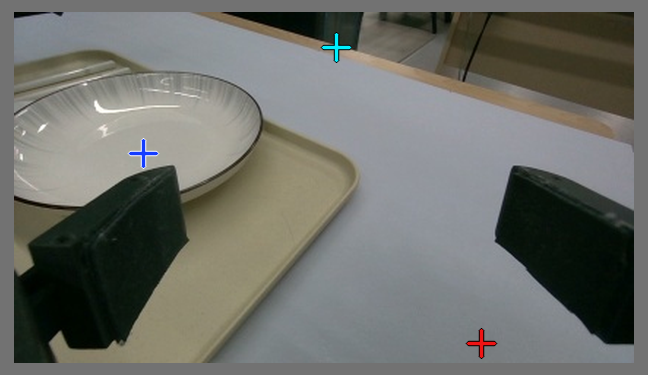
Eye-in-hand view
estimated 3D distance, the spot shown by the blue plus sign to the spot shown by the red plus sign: 275 millimetres
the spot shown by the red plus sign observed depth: 169 millimetres
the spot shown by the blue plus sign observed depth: 262 millimetres
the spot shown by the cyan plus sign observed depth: 559 millimetres
